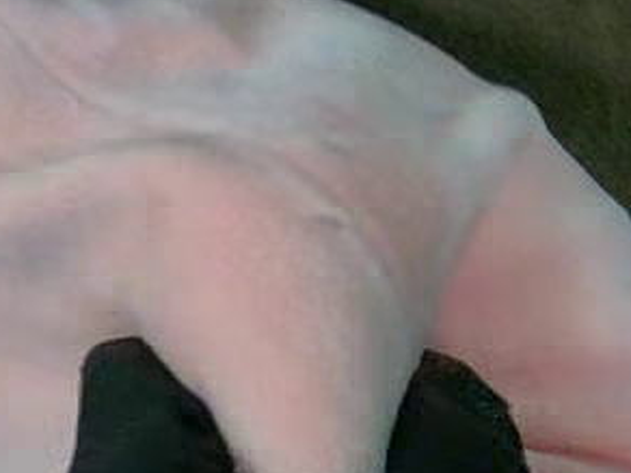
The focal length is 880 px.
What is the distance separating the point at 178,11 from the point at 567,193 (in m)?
0.055

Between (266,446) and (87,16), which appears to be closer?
(266,446)

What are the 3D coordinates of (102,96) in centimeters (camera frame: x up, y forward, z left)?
(1.7, 10.6, 2.6)

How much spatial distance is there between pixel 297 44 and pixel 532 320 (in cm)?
4.4

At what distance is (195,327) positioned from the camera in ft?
0.224

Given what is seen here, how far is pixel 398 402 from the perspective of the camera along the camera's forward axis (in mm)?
69

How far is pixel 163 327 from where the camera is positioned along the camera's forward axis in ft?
0.237

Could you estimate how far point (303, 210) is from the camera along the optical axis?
0.236 ft

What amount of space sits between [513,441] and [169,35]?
0.066 m

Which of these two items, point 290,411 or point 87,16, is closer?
point 290,411

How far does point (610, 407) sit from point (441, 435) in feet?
0.164

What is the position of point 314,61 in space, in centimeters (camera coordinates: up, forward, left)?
(2.0, 10.6, 0.0)

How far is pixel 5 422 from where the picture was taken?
0.111 meters

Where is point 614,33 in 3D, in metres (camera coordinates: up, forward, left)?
(0.039, 0.182, -0.058)

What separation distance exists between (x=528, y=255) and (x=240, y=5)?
0.164ft

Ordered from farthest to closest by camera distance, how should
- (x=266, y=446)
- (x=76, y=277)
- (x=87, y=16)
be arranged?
(x=87, y=16) → (x=76, y=277) → (x=266, y=446)

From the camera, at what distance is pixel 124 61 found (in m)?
0.108

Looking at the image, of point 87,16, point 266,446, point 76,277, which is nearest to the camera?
point 266,446

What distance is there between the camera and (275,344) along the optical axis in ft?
0.212

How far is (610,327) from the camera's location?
0.368 ft

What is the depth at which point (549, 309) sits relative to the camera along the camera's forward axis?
0.360 feet

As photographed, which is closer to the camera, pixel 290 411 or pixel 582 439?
pixel 290 411
